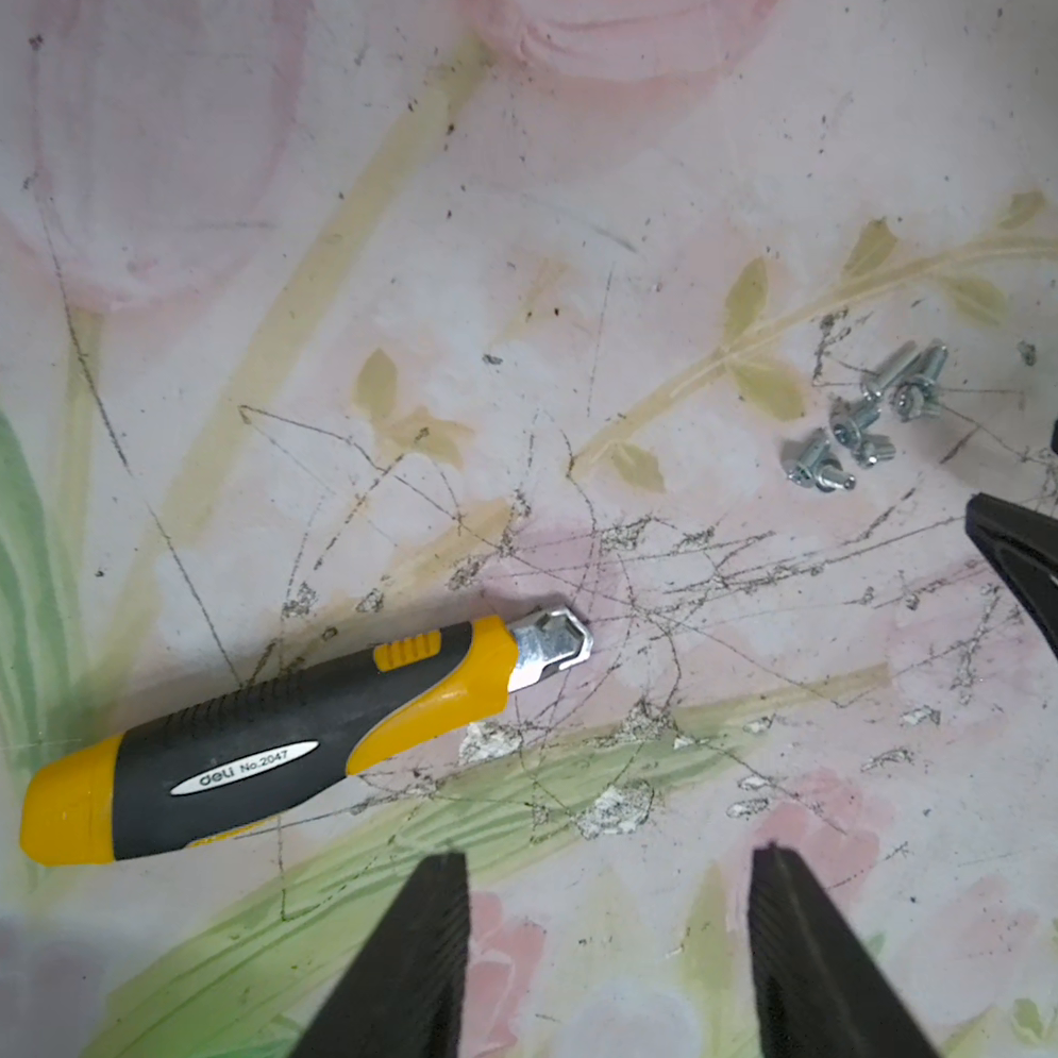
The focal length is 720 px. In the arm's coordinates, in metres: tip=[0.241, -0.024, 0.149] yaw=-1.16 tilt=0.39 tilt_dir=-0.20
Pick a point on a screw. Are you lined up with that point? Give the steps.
Screw: pixel (888, 374)
Going straight down, the gripper lands at: (510, 593)
Error right in the picture ≈ 0.127 m
Error up in the picture ≈ 0.064 m
Picture right, in the arm's axes = (cos(yaw), sin(yaw)) = (cos(-1.16), sin(-1.16)) = (0.399, -0.917)
Picture up, in the arm's axes = (-sin(yaw), cos(yaw)) = (0.917, 0.399)
Move = error right · picture right + error up · picture up = 0.127 · (0.399, -0.917) + 0.064 · (0.917, 0.399) = (0.109, -0.091) m
Target = tip + move = (0.241, -0.024) + (0.109, -0.091) = (0.350, -0.115) m
Length of the move = √(0.109² + (-0.091)²) = 0.142 m
Lined up (within 0.02 m)? 0.142 ≥ 0.02, so no
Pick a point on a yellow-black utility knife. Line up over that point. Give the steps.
Yellow-black utility knife: pixel (221, 763)
Going straight down, the gripper lands at: (510, 593)
Error right in the picture ≈ -0.080 m
Error up in the picture ≈ -0.034 m
Picture right, in the arm's axes = (cos(yaw), sin(yaw)) = (cos(-1.16), sin(-1.16)) = (0.399, -0.917)
Picture up, in the arm's axes = (-sin(yaw), cos(yaw)) = (0.917, 0.399)
Move = error right · picture right + error up · picture up = -0.080 · (0.399, -0.917) + (-0.034) · (0.917, 0.399) = (-0.063, 0.060) m
Target = tip + move = (0.241, -0.024) + (-0.063, 0.060) = (0.178, 0.036) m
Length of the move = √((-0.063)² + 0.060²) = 0.087 m
Lined up before moving (within 0.02 m)? 0.087 ≥ 0.02, so no
